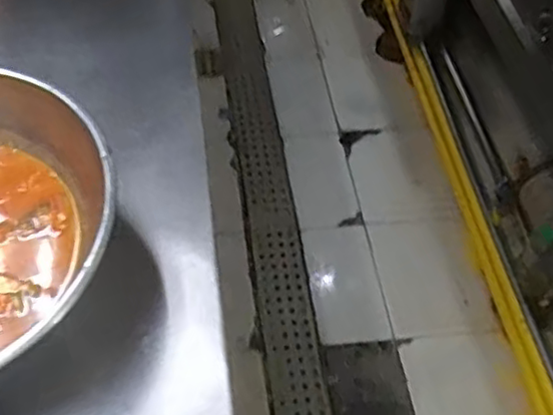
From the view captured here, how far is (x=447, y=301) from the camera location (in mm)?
1552

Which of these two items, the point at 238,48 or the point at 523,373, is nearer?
the point at 523,373

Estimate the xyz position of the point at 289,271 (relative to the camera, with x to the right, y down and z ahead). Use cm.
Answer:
(2.3, 14.9, 158.6)

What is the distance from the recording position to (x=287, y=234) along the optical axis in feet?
5.361

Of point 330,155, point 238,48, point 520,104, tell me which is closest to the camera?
point 520,104

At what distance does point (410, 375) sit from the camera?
1.485 m

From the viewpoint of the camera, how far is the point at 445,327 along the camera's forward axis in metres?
1.521

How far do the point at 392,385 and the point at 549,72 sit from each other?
30.19 inches

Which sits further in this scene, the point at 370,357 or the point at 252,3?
the point at 252,3

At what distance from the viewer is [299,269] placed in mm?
1595

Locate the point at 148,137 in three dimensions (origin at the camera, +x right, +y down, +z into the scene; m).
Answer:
(-0.138, -0.075, 0.680)

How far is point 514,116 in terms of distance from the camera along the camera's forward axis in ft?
5.605

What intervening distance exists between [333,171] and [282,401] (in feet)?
2.095

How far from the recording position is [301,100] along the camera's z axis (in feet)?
6.344

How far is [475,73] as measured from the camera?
1.760 m

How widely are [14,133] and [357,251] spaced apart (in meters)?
1.138

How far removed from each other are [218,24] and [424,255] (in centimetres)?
97.9

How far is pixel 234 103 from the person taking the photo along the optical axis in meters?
1.876

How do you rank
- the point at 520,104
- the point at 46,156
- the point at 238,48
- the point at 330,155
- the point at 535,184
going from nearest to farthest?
the point at 46,156 < the point at 535,184 < the point at 520,104 < the point at 330,155 < the point at 238,48

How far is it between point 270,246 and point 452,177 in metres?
0.497

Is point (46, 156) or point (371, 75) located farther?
point (371, 75)

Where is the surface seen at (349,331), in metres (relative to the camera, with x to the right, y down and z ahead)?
(0.156, 0.275, 1.520)

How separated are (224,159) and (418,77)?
0.612 metres
